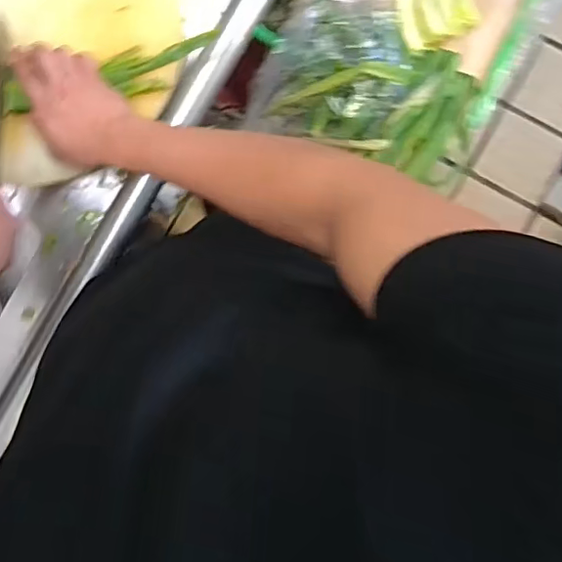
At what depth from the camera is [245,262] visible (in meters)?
0.425

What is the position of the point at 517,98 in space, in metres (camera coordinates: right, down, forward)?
(0.591, -0.490, 1.513)

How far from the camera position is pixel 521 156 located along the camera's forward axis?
1.533 metres

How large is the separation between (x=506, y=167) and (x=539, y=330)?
54.10 inches

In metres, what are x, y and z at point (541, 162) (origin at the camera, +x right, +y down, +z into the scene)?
(0.634, -0.324, 1.539)

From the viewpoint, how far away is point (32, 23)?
1.696 ft

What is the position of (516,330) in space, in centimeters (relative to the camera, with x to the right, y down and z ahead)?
(9.8, 1.6, 28.6)

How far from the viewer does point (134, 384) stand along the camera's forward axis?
32.9 centimetres

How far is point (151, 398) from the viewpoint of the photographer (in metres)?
0.315

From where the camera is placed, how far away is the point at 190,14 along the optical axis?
615mm

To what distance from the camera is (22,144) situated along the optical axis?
0.541 m

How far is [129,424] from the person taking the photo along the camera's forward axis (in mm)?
303

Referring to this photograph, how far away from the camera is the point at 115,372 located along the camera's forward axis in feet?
1.119
